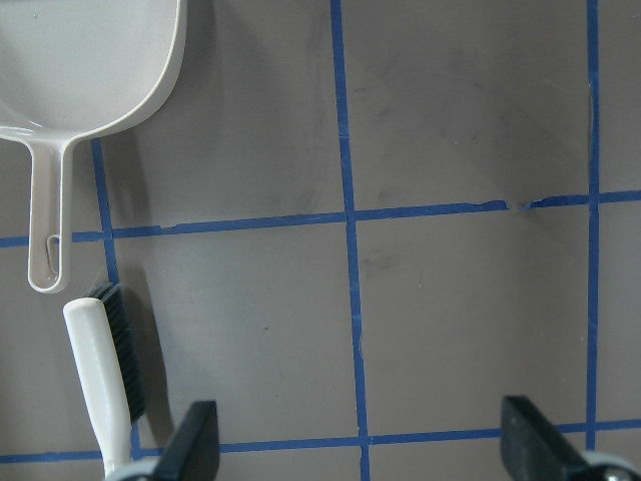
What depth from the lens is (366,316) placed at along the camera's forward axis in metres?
0.47

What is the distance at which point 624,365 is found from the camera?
47.1 centimetres

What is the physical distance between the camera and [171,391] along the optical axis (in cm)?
48.7

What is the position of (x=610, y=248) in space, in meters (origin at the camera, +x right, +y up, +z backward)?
(0.280, -0.011, -0.455)

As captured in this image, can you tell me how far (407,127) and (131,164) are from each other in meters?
0.27

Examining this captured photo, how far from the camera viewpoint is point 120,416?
43.4cm

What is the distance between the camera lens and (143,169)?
456 mm

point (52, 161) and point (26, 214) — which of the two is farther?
point (26, 214)

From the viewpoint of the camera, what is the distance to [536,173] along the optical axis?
1.465ft

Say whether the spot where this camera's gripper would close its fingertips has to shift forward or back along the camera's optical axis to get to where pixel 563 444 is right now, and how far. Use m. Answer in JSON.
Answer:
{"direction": "back", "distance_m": 0.044}

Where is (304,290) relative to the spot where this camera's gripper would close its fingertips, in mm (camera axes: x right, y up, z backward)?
(-33, 7, -309)

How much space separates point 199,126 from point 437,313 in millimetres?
299

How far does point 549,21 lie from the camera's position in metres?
0.43

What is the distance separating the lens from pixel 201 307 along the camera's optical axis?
47.4cm

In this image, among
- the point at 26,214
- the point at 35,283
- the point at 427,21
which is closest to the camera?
the point at 35,283

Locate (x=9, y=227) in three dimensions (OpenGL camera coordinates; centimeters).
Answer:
(-32.2, 0.9, -46.8)

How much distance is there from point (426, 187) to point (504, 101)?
108mm

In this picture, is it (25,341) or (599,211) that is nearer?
(599,211)

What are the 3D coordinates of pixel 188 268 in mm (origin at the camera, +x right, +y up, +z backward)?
(-139, -31, -468)

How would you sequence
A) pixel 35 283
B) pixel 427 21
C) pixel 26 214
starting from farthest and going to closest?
pixel 26 214, pixel 427 21, pixel 35 283

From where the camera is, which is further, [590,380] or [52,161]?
[590,380]

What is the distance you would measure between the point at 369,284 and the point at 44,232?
0.30m

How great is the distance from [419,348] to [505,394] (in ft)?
0.34

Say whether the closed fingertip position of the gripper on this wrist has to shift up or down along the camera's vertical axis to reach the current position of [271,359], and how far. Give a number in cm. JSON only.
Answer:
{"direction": "down", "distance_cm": 6.6}

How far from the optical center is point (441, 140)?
0.44m

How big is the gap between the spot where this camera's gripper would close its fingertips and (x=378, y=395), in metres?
0.34

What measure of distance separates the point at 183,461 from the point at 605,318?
0.47m
